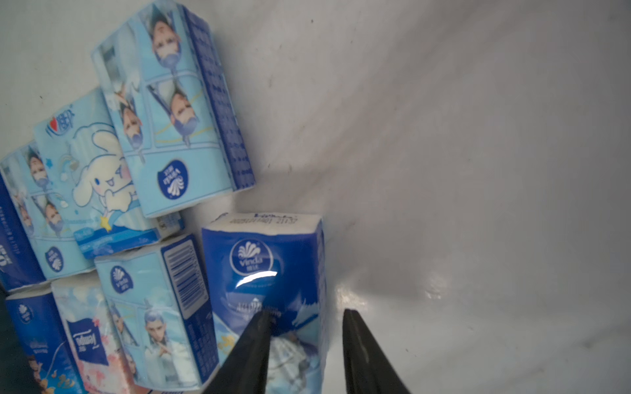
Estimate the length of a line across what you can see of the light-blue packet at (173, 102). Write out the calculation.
True size ≈ 5.2 cm
Opposite edges: (113, 122), (226, 86)
Size in the image = √((226 - 113)² + (122 - 86)²) = 119 px
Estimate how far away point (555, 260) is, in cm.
8.1
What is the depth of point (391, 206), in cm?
9.6
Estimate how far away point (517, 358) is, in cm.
9.1
